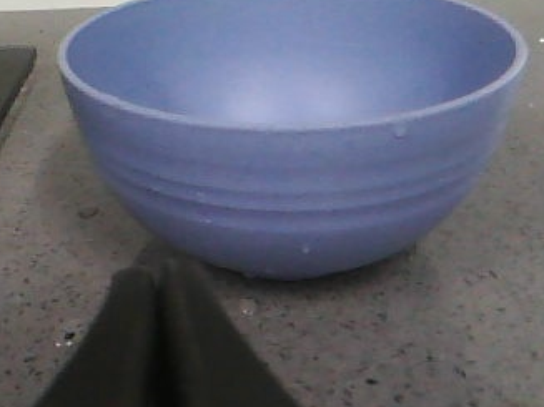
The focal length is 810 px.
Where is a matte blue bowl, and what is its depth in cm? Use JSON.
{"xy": [290, 128], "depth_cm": 20.3}
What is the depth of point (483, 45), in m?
0.28
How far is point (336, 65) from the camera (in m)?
0.34
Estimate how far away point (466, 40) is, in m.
0.29
